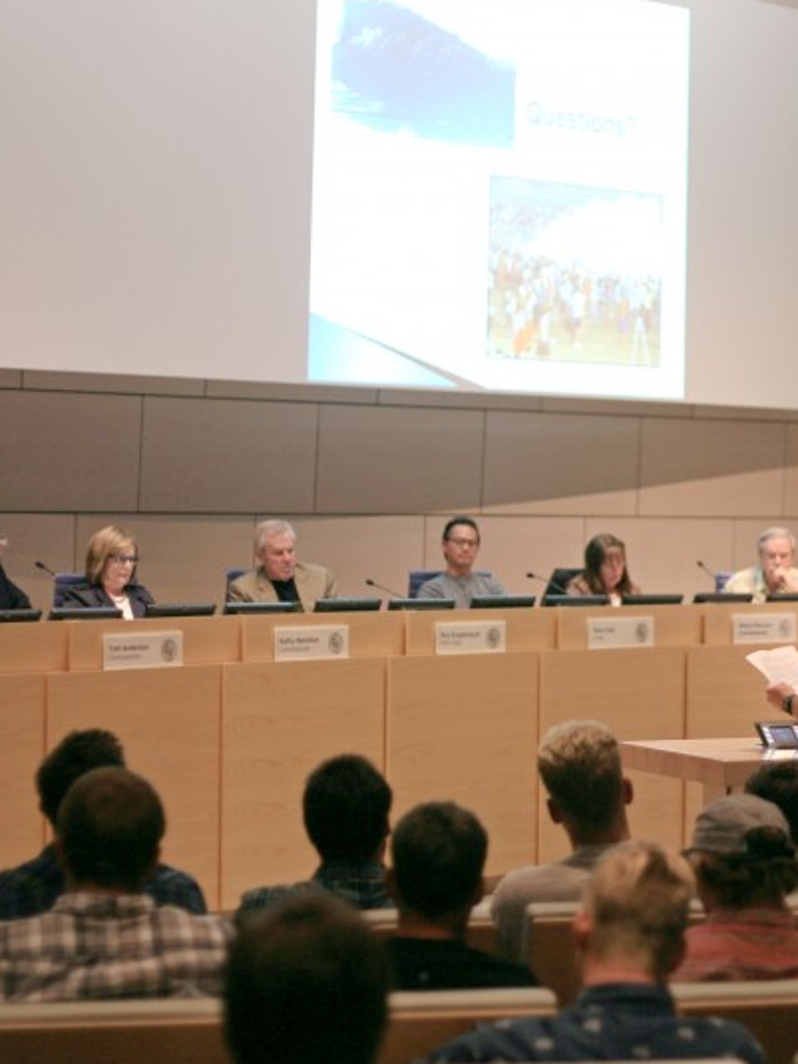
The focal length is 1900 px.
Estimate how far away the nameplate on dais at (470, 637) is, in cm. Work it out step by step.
Edges: (434, 638), (505, 636)
True span ≈ 25.3 cm
Span in pixels = √((505 - 434)² + (638 - 636)²) = 71 px
Distance from the camera = focal length × true span / span in pixels = 1900 × 25.3 / 71 = 677.0 cm
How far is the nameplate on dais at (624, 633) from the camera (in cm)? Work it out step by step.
Edges: (586, 634), (654, 631)
True span ≈ 25.4 cm
Span in pixels = √((654 - 586)² + (634 - 631)²) = 68 px
Distance from the camera = focal length × true span / span in pixels = 1900 × 25.4 / 68 = 709.7 cm
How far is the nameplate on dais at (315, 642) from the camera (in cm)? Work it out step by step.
Edges: (272, 643), (350, 640)
True span ≈ 26.3 cm
Span in pixels = √((350 - 272)² + (643 - 640)²) = 78 px
Distance from the camera = focal length × true span / span in pixels = 1900 × 26.3 / 78 = 640.6 cm
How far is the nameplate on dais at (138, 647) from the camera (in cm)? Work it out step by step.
Edges: (102, 651), (183, 648)
True span ≈ 25.6 cm
Span in pixels = √((183 - 102)² + (651 - 648)²) = 81 px
Distance from the camera = focal length × true span / span in pixels = 1900 × 25.6 / 81 = 600.5 cm
